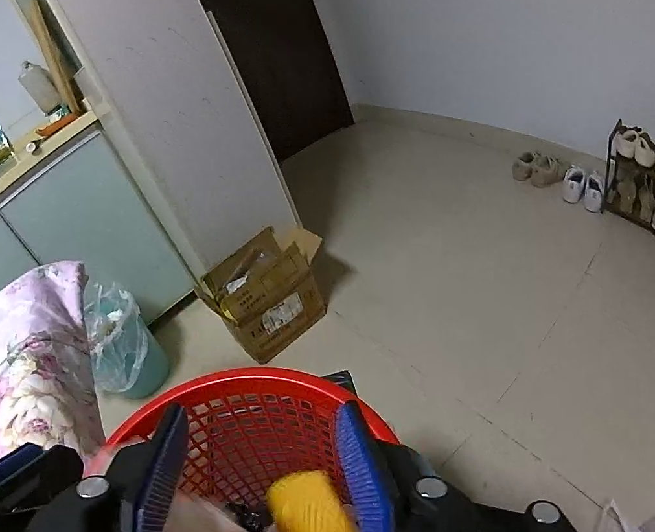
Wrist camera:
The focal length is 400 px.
What distance is the spot at (280, 299) from the camera at?
Answer: Approx. 105 cm
In this image, which is closer: the spot at (534, 302) or the spot at (403, 39)?
Answer: The spot at (534, 302)
Work out how far the spot at (427, 44) is from the camera's viewpoint.
Answer: Approx. 163 cm
Tell me the distance between the camera and the spot at (302, 115).
Answer: Approx. 209 cm
How far does the spot at (114, 204) lie from the point of view of this shot?
Answer: Approx. 107 cm
The spot at (371, 10) — depth?
Answer: Approx. 169 cm
